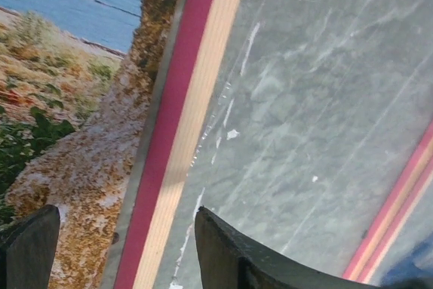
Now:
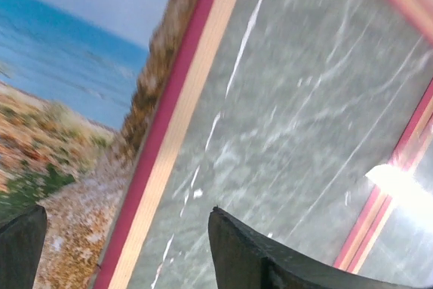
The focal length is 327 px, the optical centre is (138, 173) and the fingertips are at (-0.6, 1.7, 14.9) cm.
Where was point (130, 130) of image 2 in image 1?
[142, 52]
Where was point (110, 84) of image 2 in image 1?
out of view
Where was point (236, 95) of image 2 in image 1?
out of view
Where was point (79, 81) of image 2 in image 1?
out of view
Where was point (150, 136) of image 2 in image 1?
[172, 58]
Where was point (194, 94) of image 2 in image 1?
out of view
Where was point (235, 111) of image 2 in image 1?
[279, 18]
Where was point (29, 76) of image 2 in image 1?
out of view
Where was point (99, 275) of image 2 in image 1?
[119, 245]
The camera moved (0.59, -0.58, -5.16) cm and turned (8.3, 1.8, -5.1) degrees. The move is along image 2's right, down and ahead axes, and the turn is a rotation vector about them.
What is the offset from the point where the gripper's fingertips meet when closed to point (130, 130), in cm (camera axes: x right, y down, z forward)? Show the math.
Same point in image 1: (142, 52)
Lens distortion: small
With the camera's turn undone = (142, 52) rotated by (-8.3, -1.8, 5.1) degrees = (140, 104)
Disparity in y = 104 - 130 = -26 px
Pixels from centre = 104 - 173 = -69 px
Depth = (focal length · move down - pixels from centre · move ahead) / disparity = (327 · (-0.58) - (-69) · (-5.16)) / (-26) = (-189.66 - 356.04) / (-26) = -545.7 / (-26) = 21.0 cm
Right of the camera = (x - centre x) · depth / focal length = (130 - 138) · 21.0 / 327 = -0.5 cm
Down from the camera = (y - centre y) · depth / focal length = (130 - 173) · 21.0 / 327 = -2.8 cm
Offset = (right, down, depth) - fingertips = (-0.5, -2.8, 21.0) - (-0.6, 1.7, 14.9) = (0.1, -4.5, 6.1) cm
Between the fingers? no
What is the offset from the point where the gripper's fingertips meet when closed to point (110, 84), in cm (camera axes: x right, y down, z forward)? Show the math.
Same point in image 1: out of view, so can't triangulate
Depth by eye ≈ 18.7 cm
Right of the camera = (x - centre x) · depth / focal length = (110 - 138) · 18.7 / 327 = -1.6 cm
Down from the camera = (y - centre y) · depth / focal length = (84 - 173) · 18.7 / 327 = -5.1 cm
Offset = (right, down, depth) - fingertips = (-1.6, -5.1, 18.7) - (-0.6, 1.7, 14.9) = (-1.0, -6.8, 3.8) cm
Between the fingers? no
